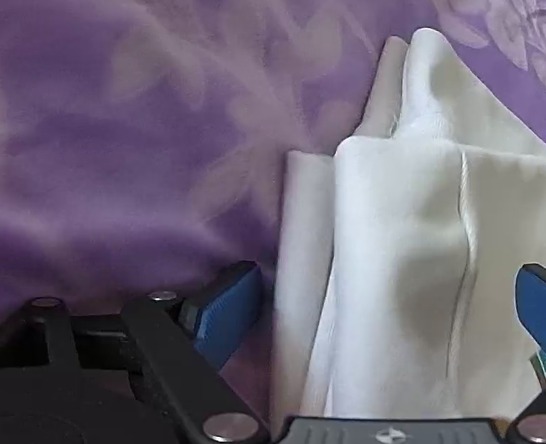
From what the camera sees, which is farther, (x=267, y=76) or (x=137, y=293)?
(x=267, y=76)

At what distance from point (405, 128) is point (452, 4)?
0.10 metres

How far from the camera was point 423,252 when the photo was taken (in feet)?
0.46

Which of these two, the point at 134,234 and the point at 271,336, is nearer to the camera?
the point at 134,234

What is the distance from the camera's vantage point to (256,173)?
14.8 cm

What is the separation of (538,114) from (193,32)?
0.21m

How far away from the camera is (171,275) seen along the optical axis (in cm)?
12.6

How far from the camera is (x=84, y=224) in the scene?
0.11 metres

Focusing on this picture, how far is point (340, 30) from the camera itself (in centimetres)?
17.7

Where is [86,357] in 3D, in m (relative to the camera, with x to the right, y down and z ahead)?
(-0.037, 0.026, 0.096)

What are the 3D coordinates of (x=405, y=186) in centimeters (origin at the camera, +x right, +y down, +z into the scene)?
(3.7, -1.0, 14.5)

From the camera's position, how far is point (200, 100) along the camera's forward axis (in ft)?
0.45

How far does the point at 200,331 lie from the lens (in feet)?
0.33

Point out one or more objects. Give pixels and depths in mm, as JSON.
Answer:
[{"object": "folded white shirt", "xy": [459, 226], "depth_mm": 146}]

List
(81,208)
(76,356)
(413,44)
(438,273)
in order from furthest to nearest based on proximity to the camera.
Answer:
1. (413,44)
2. (438,273)
3. (81,208)
4. (76,356)

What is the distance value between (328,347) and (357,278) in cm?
2.1

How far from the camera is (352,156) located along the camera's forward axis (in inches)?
5.90
